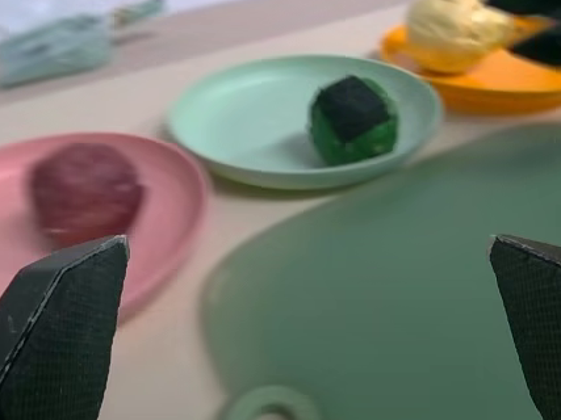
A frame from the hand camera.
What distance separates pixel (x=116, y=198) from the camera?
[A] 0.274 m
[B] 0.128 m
A
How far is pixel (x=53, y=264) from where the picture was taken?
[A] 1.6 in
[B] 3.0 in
B
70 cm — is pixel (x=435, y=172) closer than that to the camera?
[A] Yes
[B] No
A
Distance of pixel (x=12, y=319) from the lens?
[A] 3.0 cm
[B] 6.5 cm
B
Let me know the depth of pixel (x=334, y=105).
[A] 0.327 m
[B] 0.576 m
A
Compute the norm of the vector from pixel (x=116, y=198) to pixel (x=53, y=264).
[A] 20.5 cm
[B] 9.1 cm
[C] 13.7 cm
A
